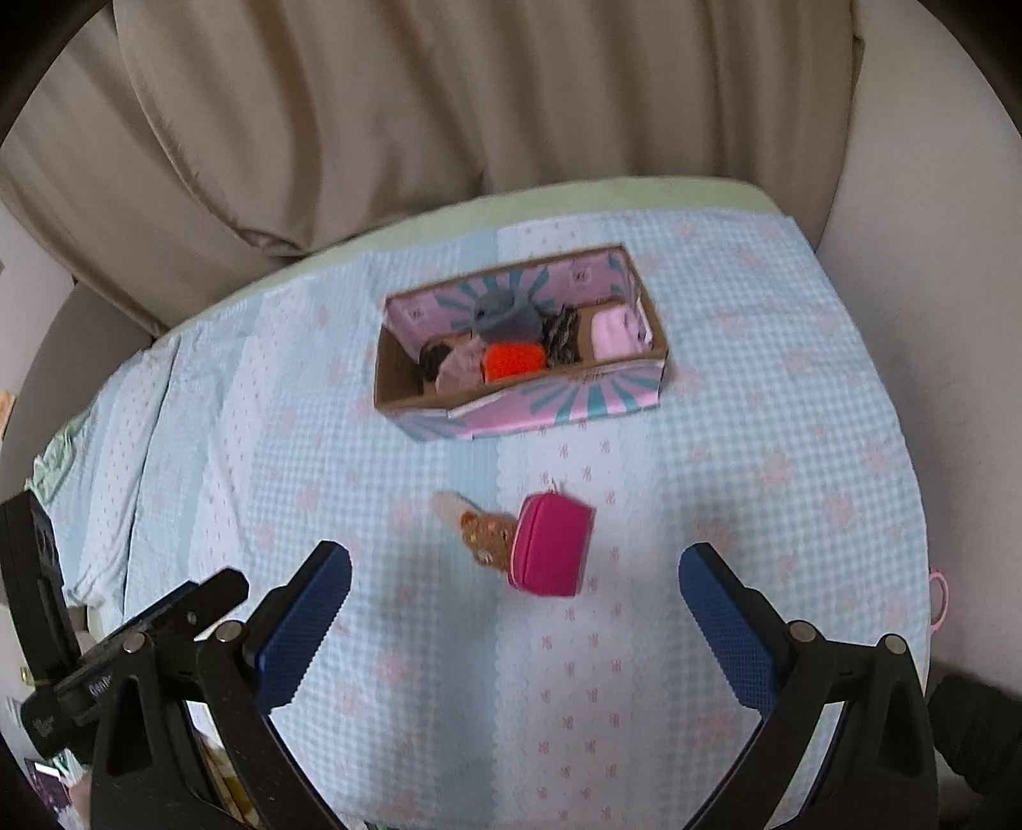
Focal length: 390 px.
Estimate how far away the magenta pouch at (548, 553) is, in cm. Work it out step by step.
Real span ≈ 9.9 cm
Edge pixels: (541, 595), (560, 493)
Span in pixels = √((560 − 541)² + (595 − 493)²) = 104 px
Depth = focal length × real span ÷ span in pixels = 390 × 9.9 ÷ 104 = 37.1 cm
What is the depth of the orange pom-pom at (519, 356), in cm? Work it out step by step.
Real span ≈ 7.2 cm
Edge pixels: (483, 365), (544, 350)
Span in pixels = √((544 − 483)² + (365 − 350)²) = 63 px
Depth = focal length × real span ÷ span in pixels = 390 × 7.2 ÷ 63 = 44.6 cm
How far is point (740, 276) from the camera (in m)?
0.472
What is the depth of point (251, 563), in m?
0.467
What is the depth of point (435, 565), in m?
0.418
